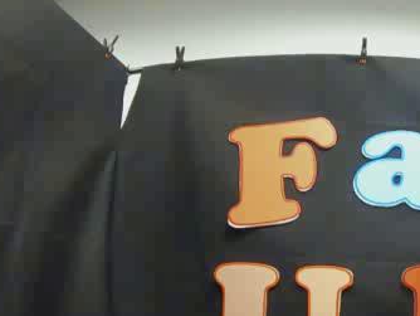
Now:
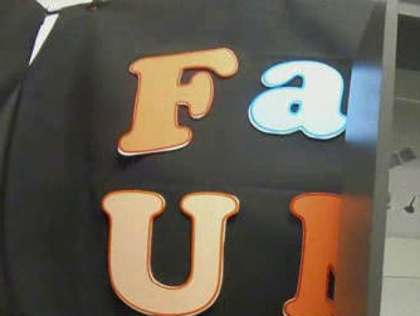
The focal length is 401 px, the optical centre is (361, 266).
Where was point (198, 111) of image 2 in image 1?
[303, 183]
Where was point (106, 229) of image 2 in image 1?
[219, 299]
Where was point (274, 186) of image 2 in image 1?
[386, 259]
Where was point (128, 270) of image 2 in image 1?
out of view
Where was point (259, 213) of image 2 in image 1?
[372, 284]
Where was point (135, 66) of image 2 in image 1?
[234, 135]
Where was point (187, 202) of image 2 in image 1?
[302, 274]
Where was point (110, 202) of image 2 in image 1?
[222, 273]
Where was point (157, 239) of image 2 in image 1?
[272, 310]
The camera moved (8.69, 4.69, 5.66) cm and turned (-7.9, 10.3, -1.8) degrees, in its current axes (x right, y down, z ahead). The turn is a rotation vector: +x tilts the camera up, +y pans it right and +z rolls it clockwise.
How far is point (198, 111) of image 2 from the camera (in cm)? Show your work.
In image 1: (303, 183)
Lens distortion: too large to triangulate
Depth by eye ~ 83.6 cm
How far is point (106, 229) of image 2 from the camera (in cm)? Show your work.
In image 1: (219, 299)
Lens distortion: too large to triangulate
Depth by eye ~ 80.9 cm
